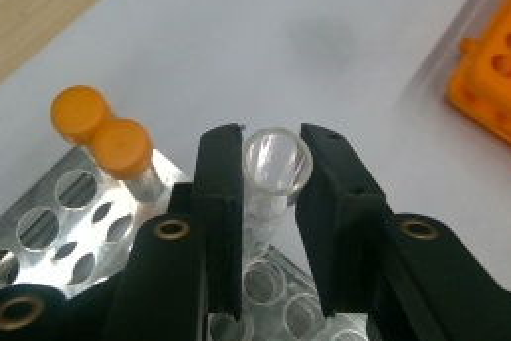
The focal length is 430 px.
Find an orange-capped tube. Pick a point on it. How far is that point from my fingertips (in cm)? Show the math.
Where the fingertips would meet: pixel (269, 157), depth ≈ 11.2 cm
Orange-capped tube: pixel (123, 147), depth ≈ 15.5 cm
Ahead = object depth - fingertip depth = 15.5 - 11.2 = 4.3 cm
Right of the fingertips ≈ -4.8 cm
Down from the fingertips ≈ -0.1 cm
Distance = sqrt(ahead^2 + right^2 + down^2) = sqrt(4.3^2 + (-4.8)^2 + (-0.1)^2) = 6.4 cm
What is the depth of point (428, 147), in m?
0.298
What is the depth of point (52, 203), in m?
0.199
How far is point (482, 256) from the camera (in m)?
0.270
